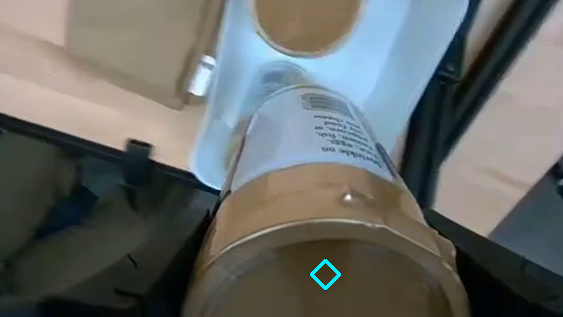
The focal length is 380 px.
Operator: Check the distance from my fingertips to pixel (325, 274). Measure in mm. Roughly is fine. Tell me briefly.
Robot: The distance from the fingertips to pixel (325, 274) is 36 millimetres.
